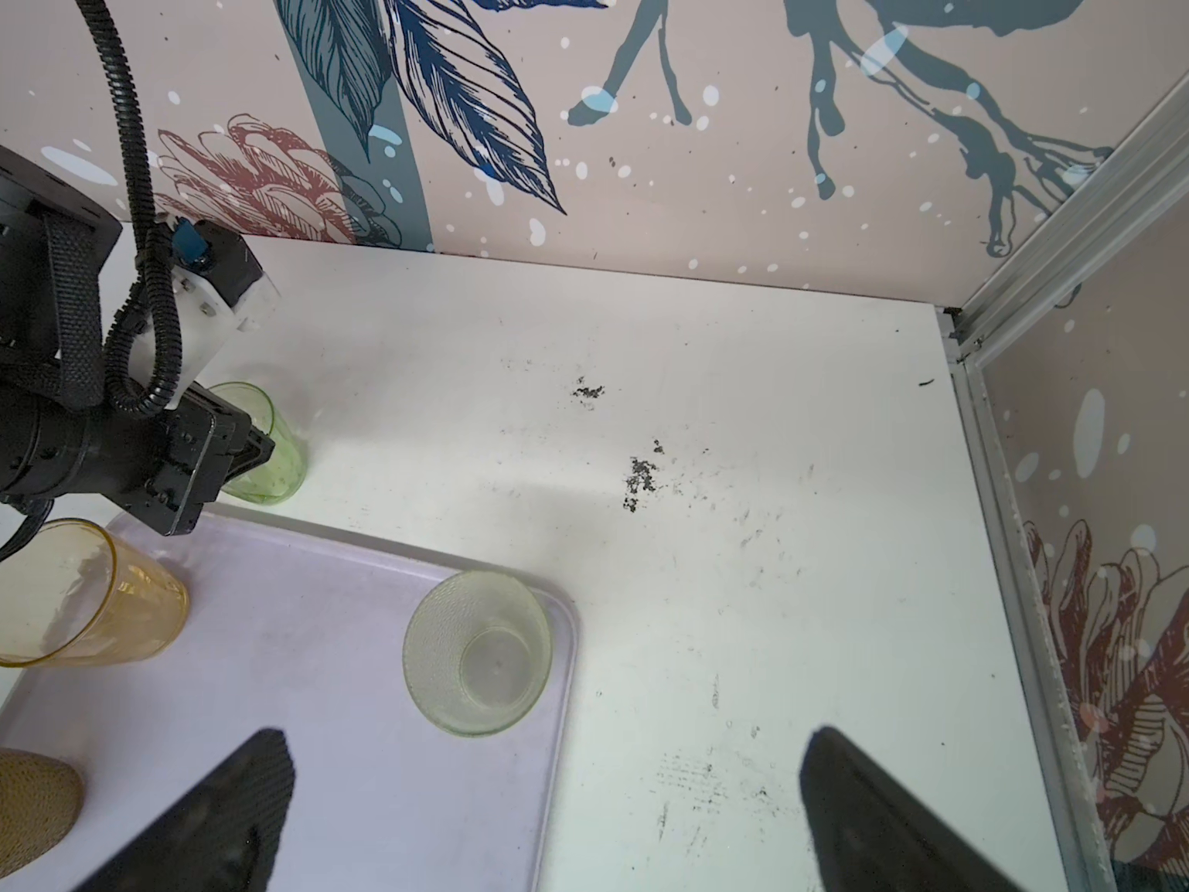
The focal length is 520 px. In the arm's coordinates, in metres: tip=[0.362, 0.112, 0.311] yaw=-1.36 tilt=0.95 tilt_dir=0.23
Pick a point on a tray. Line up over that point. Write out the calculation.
Tray: pixel (413, 835)
Going straight down, the gripper lands at: (553, 749)
Gap right in the image ~ -0.092 m
Gap up in the image ~ -0.046 m
Image right, in the arm's axes = (cos(yaw), sin(yaw)) = (cos(-1.36), sin(-1.36)) = (0.209, -0.978)
Image up, in the arm's axes = (-sin(yaw), cos(yaw)) = (0.978, 0.209)
Move = gap right * image right + gap up * image up = -0.092 * (0.209, -0.978) + (-0.046) * (0.978, 0.209) = (-0.064, 0.080) m
New position = tip + move = (0.362, 0.112) + (-0.064, 0.080) = (0.298, 0.192) m
Length of the move = sqrt((-0.064)**2 + 0.080**2) = 0.102 m
Lined up before moving (within 0.02 m)? 0.102 >= 0.02, so no
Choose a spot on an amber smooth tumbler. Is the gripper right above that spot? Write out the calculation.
Amber smooth tumbler: pixel (98, 620)
Going straight down, the gripper lands at: (553, 749)
Gap right in the image ~ -0.267 m
Gap up in the image ~ 0.065 m
Image right, in the arm's axes = (cos(yaw), sin(yaw)) = (cos(-1.36), sin(-1.36)) = (0.209, -0.978)
Image up, in the arm's axes = (-sin(yaw), cos(yaw)) = (0.978, 0.209)
Move = gap right * image right + gap up * image up = -0.267 * (0.209, -0.978) + 0.065 * (0.978, 0.209) = (0.008, 0.275) m
New position = tip + move = (0.362, 0.112) + (0.008, 0.275) = (0.370, 0.387) m
Length of the move = sqrt(0.008**2 + 0.275**2) = 0.275 m
Lined up (within 0.02 m)? 0.275 >= 0.02, so no
